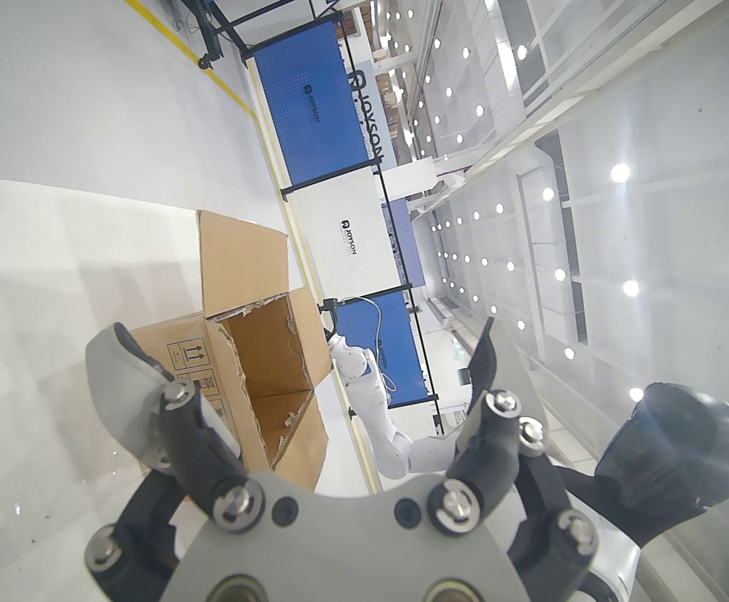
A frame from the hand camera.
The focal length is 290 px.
Q: What's the z-distance of the surface at column 308, row 321 from the camera?
A: About 0.68 metres.
Q: Estimate the camera's range to the surface at column 175, row 420.
A: About 0.07 metres.
Q: In this picture, how far from the camera is the surface at column 152, row 226?
A: About 0.46 metres.
Q: How far is the surface at column 418, row 89 from where the picture was taken?
A: About 7.10 metres.
Q: Could you estimate how much farther the surface at column 633, row 99 is from the camera than the surface at column 340, row 130?
A: About 0.55 metres.
